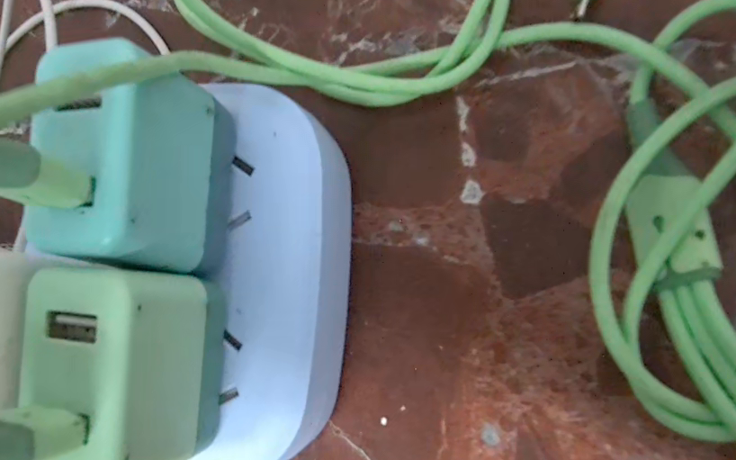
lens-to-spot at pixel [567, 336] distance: 16.1 centimetres.
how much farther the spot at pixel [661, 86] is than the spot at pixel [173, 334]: 4.2 centimetres.
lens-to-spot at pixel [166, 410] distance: 12.0 centimetres.
